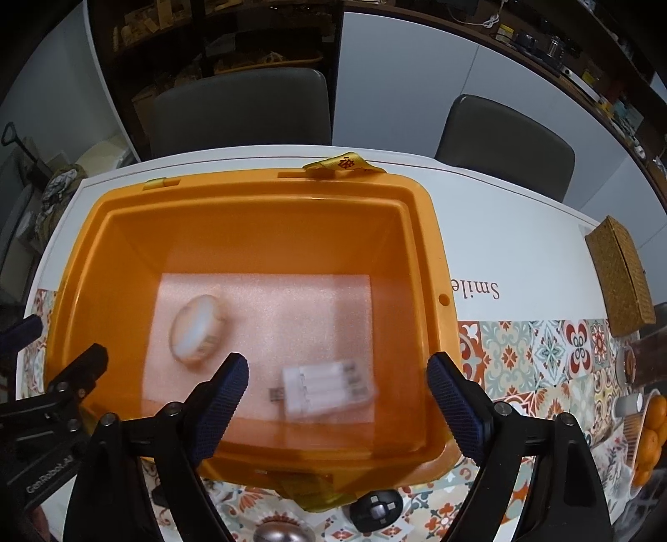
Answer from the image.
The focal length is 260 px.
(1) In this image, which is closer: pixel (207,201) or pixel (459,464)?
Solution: pixel (207,201)
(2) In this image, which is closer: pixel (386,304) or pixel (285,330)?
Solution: pixel (386,304)
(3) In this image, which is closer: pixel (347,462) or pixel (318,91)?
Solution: pixel (347,462)
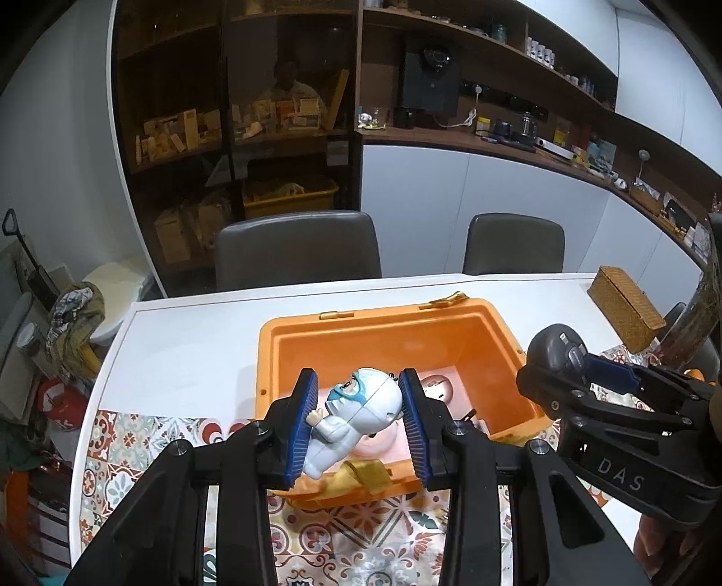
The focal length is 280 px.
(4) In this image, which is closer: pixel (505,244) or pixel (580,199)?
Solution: pixel (505,244)
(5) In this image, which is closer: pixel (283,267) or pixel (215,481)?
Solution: pixel (215,481)
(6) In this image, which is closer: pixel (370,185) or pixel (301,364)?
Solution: pixel (301,364)
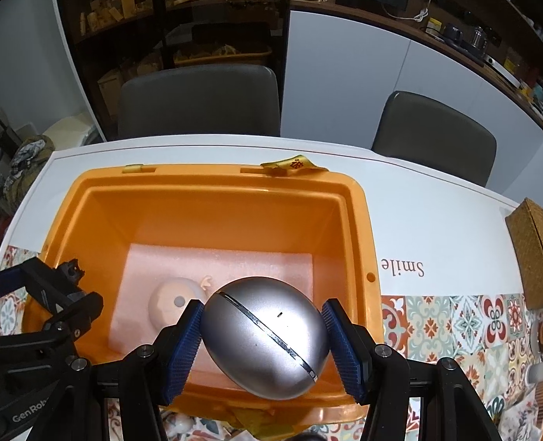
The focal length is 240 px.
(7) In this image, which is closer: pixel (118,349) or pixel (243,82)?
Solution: pixel (118,349)
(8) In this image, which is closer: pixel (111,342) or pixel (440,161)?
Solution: pixel (111,342)
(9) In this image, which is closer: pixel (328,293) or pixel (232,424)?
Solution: pixel (232,424)
